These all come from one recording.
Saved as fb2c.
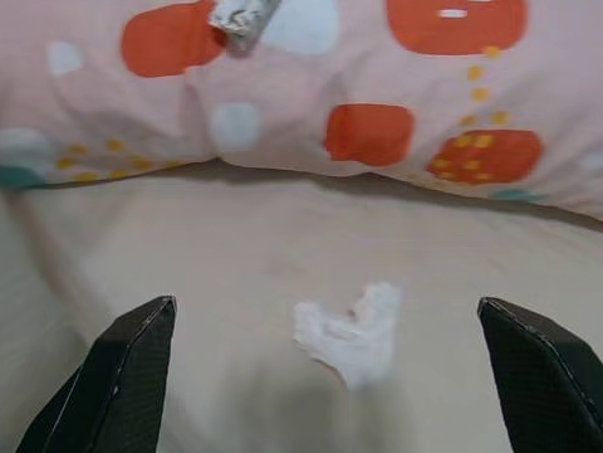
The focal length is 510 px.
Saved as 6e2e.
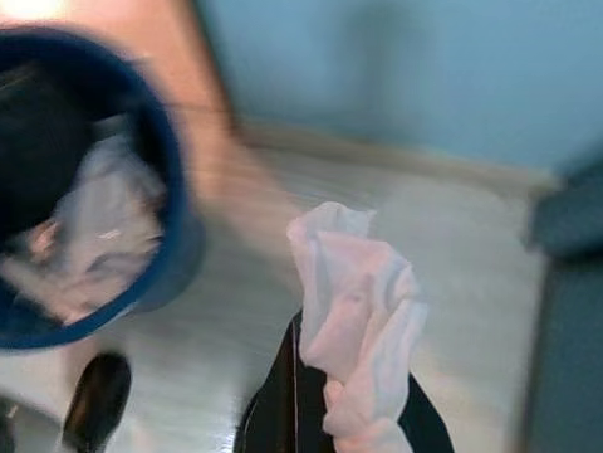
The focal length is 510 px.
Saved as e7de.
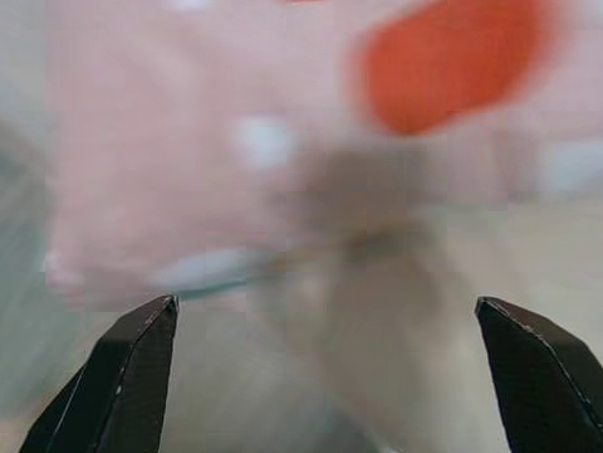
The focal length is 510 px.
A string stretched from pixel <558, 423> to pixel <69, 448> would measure 2.9 in.
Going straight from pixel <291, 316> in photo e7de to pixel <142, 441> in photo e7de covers 10.9 in.
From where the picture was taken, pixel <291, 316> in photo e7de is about 14.1 in away.
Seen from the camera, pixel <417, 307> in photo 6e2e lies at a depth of 2.9 in.
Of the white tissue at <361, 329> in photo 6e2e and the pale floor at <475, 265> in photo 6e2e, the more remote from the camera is the pale floor.
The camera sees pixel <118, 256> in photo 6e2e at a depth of 21.8 in.
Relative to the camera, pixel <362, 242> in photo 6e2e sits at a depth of 3.2 in.
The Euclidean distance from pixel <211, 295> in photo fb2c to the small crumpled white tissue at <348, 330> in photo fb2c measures 4.1 in.
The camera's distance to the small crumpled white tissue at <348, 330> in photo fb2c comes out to 14.0 in.
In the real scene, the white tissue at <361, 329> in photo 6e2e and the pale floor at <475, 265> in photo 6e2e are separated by 26.6 in, point to point.
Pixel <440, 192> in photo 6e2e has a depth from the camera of 28.5 in.
